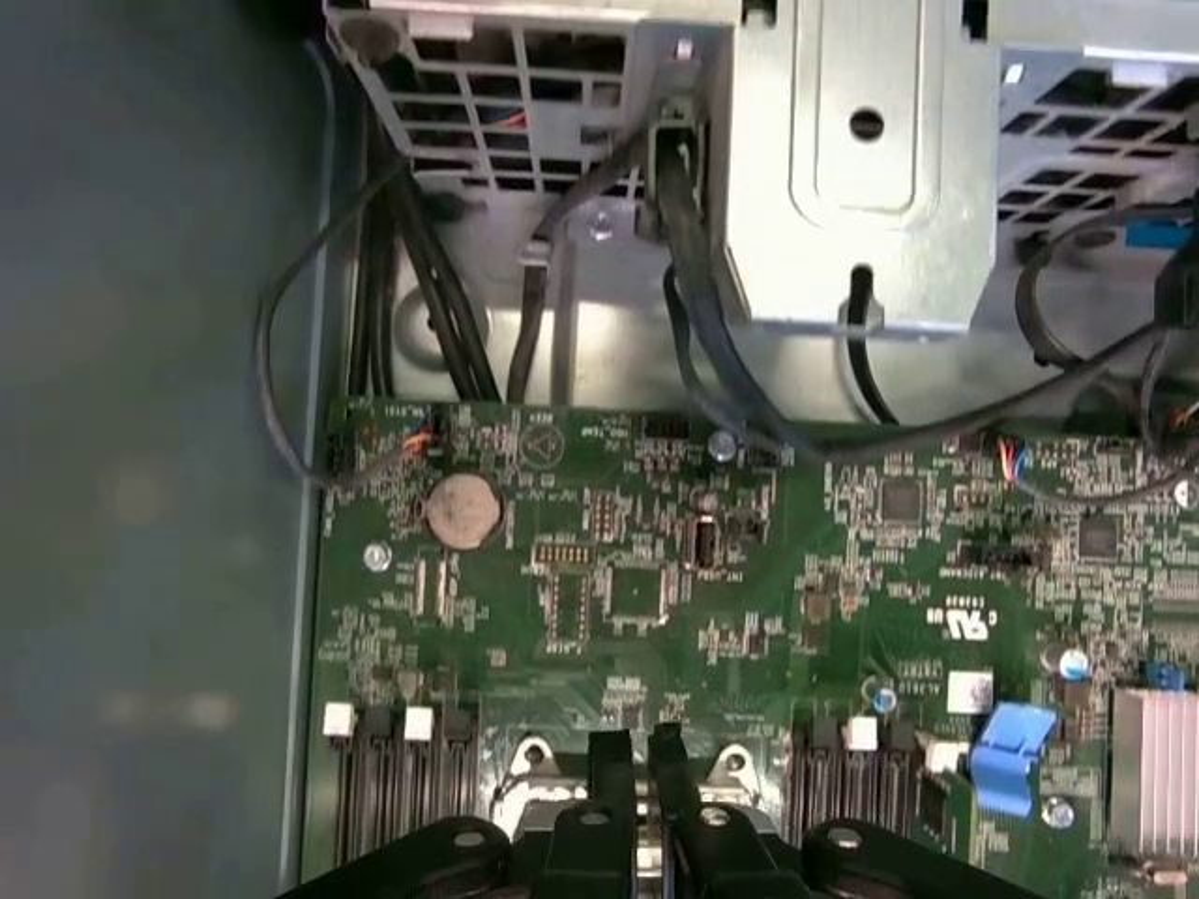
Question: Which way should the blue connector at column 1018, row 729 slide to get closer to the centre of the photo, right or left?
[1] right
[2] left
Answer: 2

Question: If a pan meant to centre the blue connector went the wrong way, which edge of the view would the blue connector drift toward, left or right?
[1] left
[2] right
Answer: 2

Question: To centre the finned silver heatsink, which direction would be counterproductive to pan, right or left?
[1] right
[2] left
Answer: 2

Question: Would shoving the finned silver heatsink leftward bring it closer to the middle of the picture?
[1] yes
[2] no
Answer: 1

